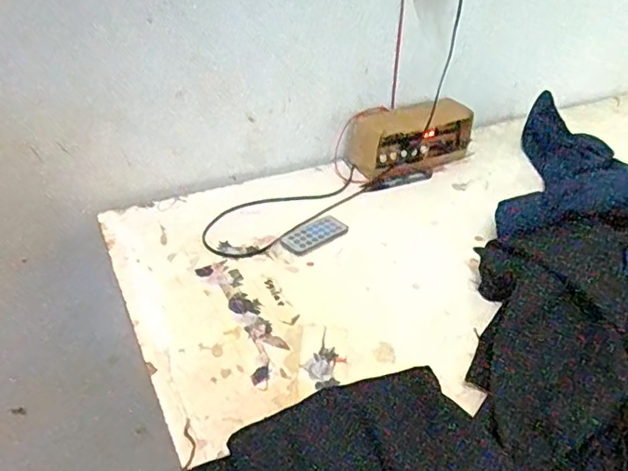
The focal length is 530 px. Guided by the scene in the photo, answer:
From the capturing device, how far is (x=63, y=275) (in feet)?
2.45

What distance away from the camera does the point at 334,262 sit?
63.0 centimetres

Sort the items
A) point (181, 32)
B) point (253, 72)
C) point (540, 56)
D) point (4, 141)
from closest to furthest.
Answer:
1. point (4, 141)
2. point (181, 32)
3. point (253, 72)
4. point (540, 56)

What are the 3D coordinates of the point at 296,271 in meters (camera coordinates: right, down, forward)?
(-0.020, 0.041, 0.612)

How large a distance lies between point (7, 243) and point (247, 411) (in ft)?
1.28

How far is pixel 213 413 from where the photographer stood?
18.05 inches

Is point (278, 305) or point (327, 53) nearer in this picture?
point (278, 305)

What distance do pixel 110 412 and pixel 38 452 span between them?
0.417 feet

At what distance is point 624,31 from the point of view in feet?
3.21

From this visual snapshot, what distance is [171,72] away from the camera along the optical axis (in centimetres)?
64.6

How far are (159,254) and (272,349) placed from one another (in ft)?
0.65

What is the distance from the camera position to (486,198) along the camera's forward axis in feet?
2.43

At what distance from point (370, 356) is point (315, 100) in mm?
406

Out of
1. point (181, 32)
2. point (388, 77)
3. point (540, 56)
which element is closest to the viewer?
point (181, 32)

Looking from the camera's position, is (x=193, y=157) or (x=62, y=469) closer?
(x=193, y=157)

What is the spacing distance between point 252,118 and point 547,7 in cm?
53.0

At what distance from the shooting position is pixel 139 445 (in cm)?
100.6

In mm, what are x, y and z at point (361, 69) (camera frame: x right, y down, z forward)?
(68, -239, 766)

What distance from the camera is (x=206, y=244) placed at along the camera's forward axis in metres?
0.64

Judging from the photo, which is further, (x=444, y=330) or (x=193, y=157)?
(x=193, y=157)

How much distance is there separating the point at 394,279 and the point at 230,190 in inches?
10.82

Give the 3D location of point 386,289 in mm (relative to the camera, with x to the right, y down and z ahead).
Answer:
(80, 61, 593)

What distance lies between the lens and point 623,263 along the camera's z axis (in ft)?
1.63
